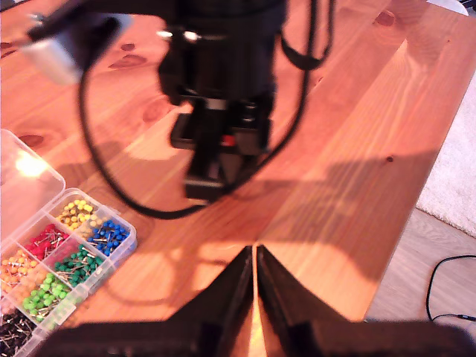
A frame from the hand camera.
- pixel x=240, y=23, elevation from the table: 14.4 centimetres
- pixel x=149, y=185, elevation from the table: 0.0 centimetres
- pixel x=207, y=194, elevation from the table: 10.1 centimetres
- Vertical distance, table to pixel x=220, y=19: 14.5 centimetres
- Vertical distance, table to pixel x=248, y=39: 13.6 centimetres
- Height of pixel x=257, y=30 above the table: 13.9 centimetres
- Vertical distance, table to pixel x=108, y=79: 0.0 centimetres
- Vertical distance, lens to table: 22.6 centimetres
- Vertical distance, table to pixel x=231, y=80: 11.7 centimetres
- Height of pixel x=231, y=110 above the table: 9.6 centimetres
